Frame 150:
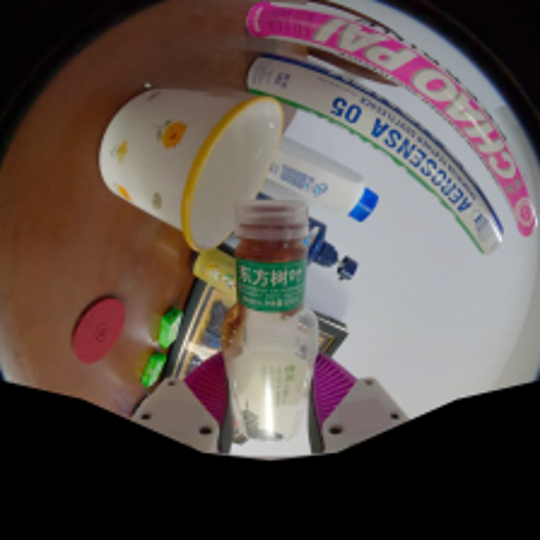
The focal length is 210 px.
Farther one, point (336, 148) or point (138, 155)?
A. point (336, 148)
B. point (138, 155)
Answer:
A.
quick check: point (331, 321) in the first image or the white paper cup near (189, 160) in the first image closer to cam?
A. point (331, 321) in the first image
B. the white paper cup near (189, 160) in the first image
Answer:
B.
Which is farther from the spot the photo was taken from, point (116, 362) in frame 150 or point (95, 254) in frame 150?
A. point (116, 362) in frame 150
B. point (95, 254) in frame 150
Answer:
A.
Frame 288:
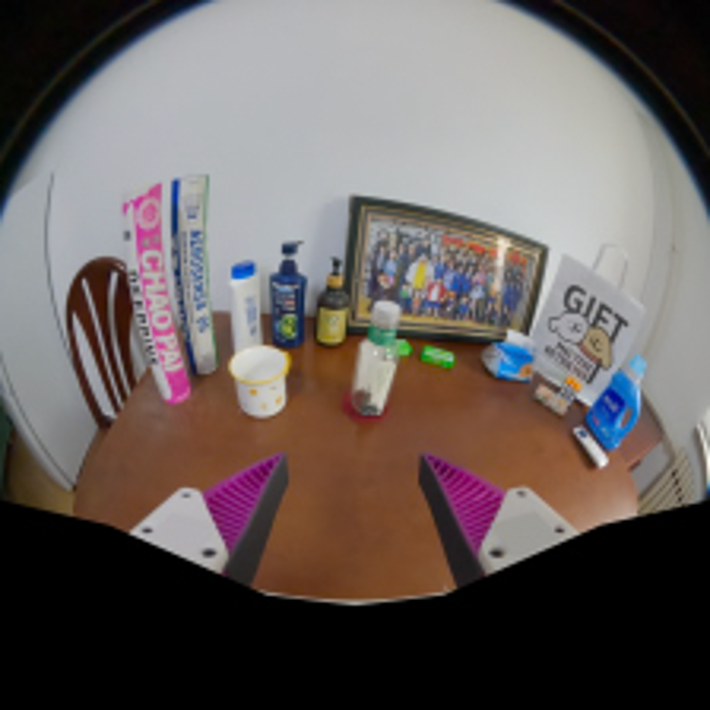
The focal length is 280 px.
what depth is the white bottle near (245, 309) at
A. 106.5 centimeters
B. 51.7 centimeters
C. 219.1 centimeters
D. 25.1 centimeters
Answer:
B.
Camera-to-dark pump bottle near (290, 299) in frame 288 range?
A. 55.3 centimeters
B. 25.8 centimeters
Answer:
A.
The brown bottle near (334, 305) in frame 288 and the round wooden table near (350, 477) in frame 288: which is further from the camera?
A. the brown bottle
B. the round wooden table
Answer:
A.
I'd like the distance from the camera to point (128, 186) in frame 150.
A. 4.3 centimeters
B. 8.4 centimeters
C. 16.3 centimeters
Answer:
B.
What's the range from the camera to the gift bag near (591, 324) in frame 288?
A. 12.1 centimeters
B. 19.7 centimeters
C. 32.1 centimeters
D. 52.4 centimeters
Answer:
D.
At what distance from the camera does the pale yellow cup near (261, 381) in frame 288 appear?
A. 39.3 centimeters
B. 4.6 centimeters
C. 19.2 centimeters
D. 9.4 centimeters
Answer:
A.
